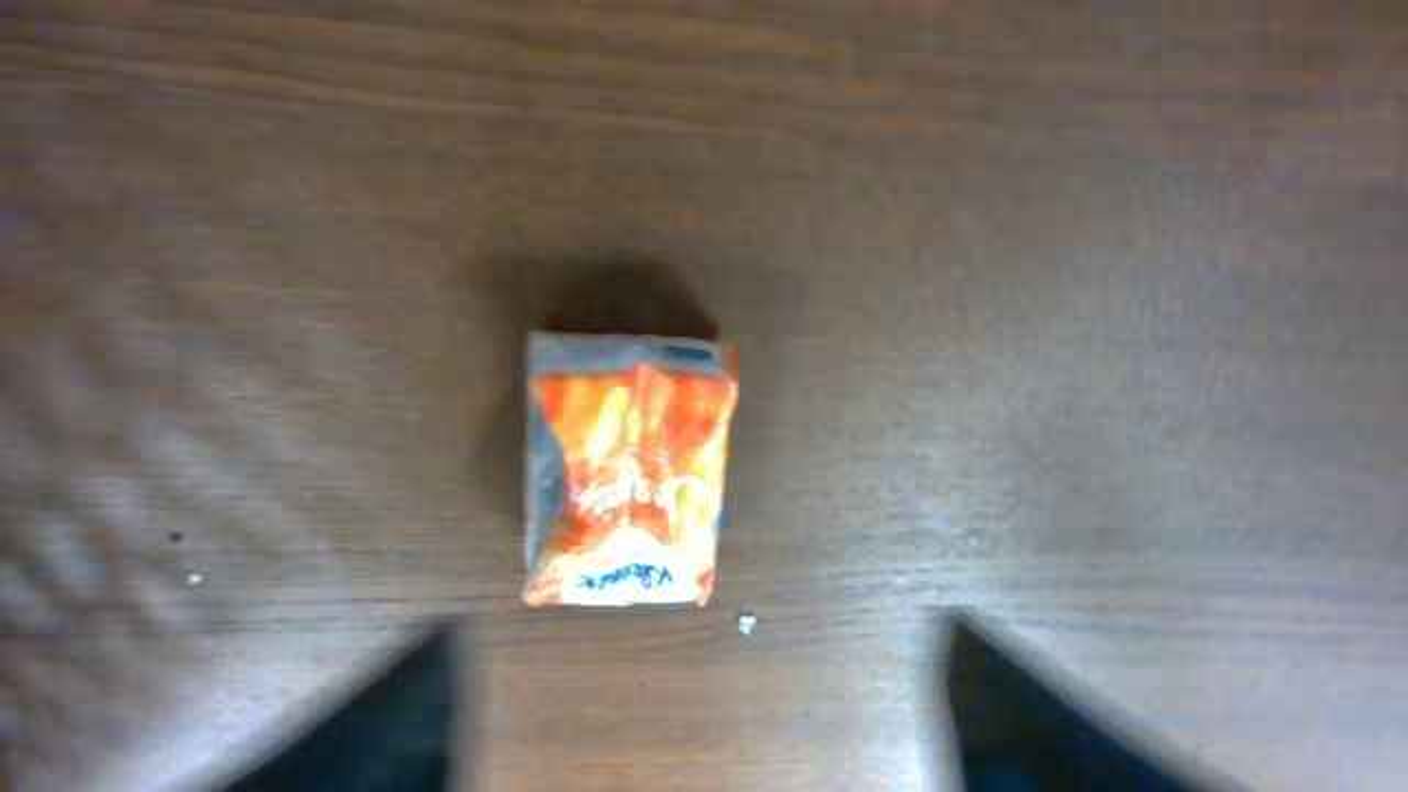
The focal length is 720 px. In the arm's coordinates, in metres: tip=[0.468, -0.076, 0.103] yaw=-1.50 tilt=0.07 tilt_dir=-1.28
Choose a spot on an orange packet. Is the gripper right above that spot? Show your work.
Orange packet: pixel (632, 394)
Where the gripper would land: (679, 391)
Offset right in the image ≈ -0.011 m
Offset up in the image ≈ 0.000 m
Image right, in the arm's axes = (cos(yaw), sin(yaw)) = (cos(-1.50), sin(-1.50)) = (0.071, -0.997)
Image up, in the arm's axes = (-sin(yaw), cos(yaw)) = (0.997, 0.071)
Move = offset right × image right + offset up × image up = -0.011 × (0.071, -0.997) + 0.000 × (0.997, 0.071) = (-0.001, 0.011) m
Target = tip + move = (0.468, -0.076) + (-0.001, 0.011) = (0.467, -0.065) m
Length of the move = √((-0.001)² + 0.011²) = 0.011 m
Lined up (within 0.02 m)? 0.011 < 0.02, so yes
